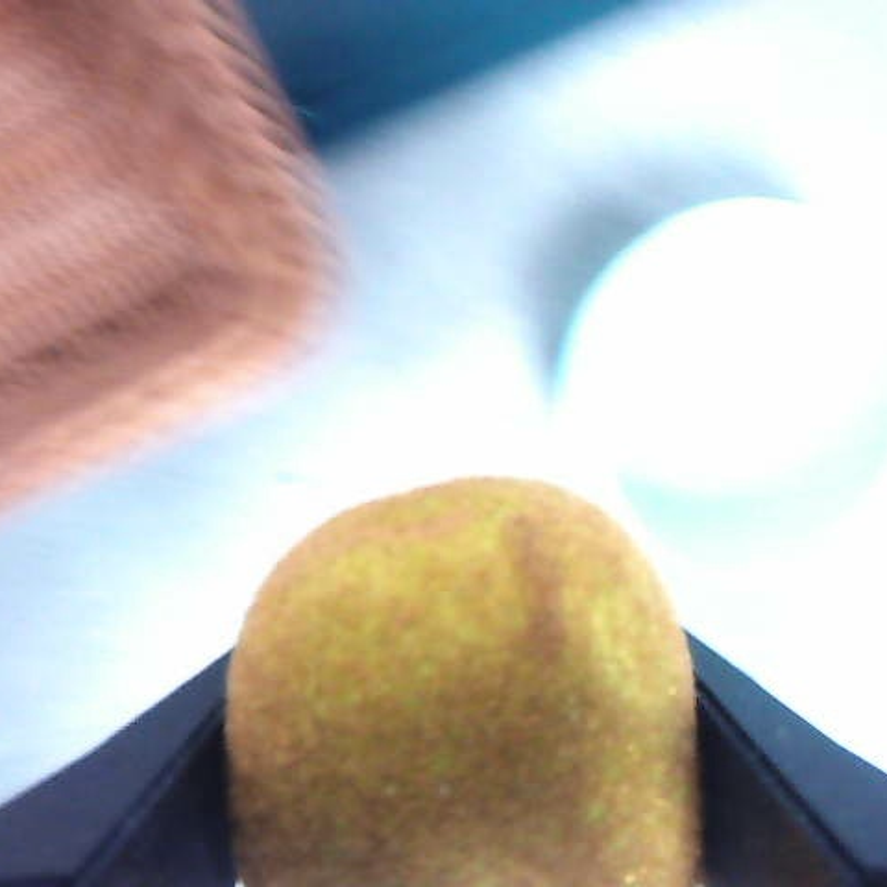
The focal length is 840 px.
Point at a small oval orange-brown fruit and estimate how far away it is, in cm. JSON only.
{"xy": [461, 675], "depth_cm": 8.2}
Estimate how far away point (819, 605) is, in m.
0.341
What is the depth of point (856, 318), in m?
0.328
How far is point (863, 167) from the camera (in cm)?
32.2
